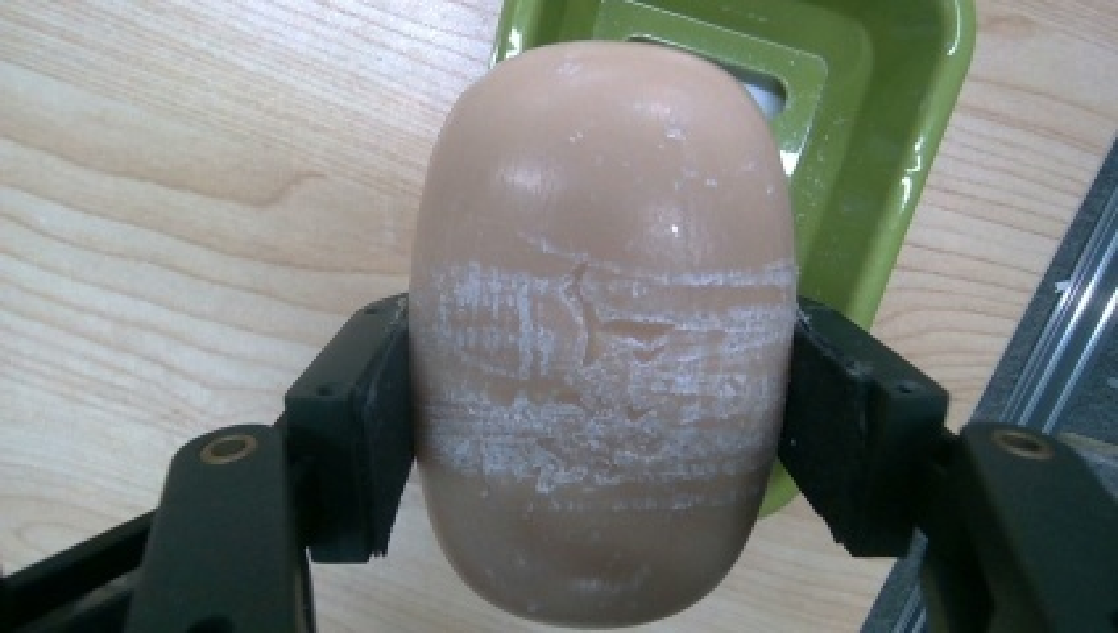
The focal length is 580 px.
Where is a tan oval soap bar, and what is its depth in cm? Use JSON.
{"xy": [602, 265], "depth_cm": 6.9}
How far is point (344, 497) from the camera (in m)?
0.07
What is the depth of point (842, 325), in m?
0.09
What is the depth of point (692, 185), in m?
0.07
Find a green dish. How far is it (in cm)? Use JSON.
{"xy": [855, 64], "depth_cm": 13.0}
